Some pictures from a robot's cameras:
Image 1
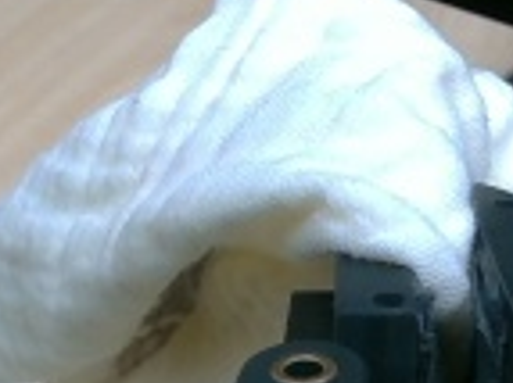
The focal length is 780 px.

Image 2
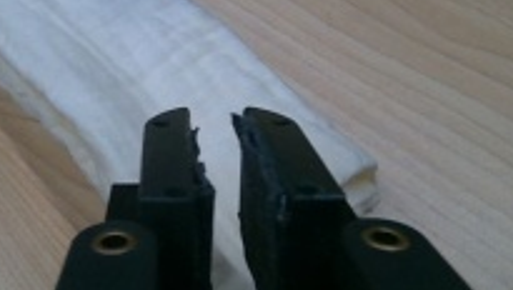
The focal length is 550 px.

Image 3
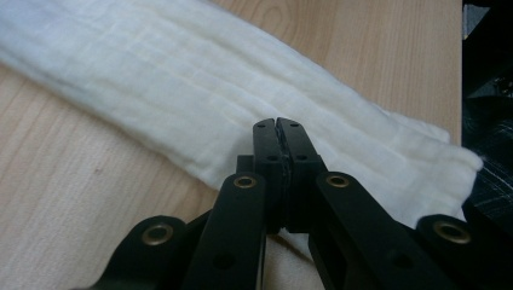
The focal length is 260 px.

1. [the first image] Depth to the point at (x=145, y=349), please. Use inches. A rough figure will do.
6 in.
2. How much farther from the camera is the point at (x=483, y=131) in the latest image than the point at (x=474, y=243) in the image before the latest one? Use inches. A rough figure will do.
3 in.
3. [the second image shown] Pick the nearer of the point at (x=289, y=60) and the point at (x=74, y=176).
The point at (x=74, y=176).
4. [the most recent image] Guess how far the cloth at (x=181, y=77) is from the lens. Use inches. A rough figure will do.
4 in.
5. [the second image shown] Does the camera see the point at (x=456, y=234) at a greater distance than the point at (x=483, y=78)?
No.
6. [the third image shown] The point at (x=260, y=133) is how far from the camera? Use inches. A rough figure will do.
4 in.
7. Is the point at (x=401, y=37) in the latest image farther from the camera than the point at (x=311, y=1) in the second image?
No.
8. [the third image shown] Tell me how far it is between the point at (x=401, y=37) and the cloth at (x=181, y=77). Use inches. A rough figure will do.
5 in.
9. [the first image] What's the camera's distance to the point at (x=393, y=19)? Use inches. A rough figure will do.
5 in.
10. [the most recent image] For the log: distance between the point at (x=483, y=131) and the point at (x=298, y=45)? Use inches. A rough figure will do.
8 in.
